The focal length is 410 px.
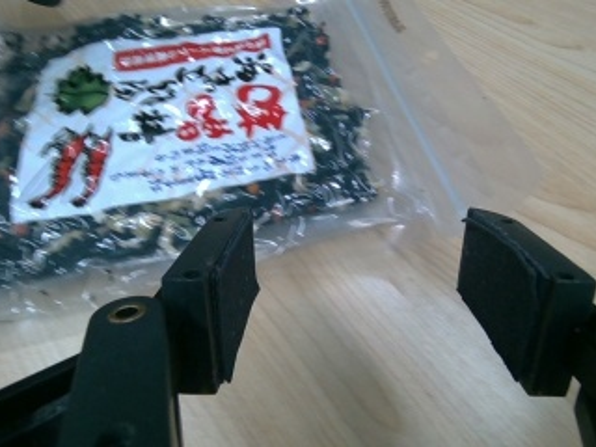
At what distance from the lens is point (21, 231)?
0.164 m

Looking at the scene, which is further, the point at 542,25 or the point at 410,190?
the point at 542,25

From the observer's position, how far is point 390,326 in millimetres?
145

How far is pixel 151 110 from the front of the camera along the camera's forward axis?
0.186 meters

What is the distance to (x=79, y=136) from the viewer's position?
182 millimetres

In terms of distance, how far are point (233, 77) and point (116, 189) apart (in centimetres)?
7.5

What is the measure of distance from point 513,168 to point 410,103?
0.060 m

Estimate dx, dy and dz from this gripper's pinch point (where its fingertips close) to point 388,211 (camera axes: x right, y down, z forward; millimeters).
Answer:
(23, -12, 59)

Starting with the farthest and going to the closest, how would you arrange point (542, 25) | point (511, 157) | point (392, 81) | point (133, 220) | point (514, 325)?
point (542, 25) > point (392, 81) > point (511, 157) > point (133, 220) > point (514, 325)

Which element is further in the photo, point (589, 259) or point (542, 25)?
point (542, 25)

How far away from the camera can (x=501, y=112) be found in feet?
0.652

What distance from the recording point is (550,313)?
0.069 metres

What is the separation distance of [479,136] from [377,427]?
5.49 inches

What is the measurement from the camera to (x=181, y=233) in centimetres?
15.5

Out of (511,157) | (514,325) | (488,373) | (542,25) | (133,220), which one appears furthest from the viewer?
(542,25)

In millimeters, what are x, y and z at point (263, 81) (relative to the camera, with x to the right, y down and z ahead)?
(-16, -67, 191)

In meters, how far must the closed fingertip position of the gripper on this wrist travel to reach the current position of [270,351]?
0.055

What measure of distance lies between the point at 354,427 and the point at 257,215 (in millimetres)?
81

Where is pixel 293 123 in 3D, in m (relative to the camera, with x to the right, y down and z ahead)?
(-0.002, -0.044, 0.178)

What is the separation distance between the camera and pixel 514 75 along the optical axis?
0.213 m

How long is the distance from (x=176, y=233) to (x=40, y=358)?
6.3 centimetres

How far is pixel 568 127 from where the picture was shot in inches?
7.55

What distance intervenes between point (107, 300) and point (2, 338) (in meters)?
0.037

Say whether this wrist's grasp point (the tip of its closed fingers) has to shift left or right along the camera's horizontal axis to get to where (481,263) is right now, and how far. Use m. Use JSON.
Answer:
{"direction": "right", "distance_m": 0.027}

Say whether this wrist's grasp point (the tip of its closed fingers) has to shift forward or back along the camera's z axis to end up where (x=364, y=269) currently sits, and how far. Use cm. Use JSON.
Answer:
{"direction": "forward", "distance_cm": 4.6}

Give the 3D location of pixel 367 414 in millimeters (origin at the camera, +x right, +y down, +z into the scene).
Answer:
(23, 62, 130)
